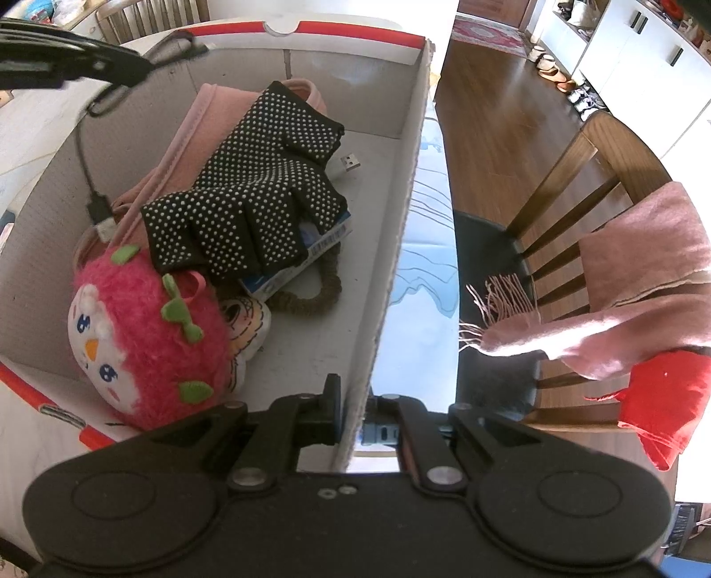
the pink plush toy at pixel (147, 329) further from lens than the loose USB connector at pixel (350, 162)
No
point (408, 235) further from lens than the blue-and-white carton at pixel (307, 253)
Yes
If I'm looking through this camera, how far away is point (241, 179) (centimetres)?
16.8 centimetres
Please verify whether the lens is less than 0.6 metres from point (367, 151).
Yes
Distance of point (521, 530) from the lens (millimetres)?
38 millimetres
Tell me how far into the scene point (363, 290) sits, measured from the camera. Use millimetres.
218 millimetres
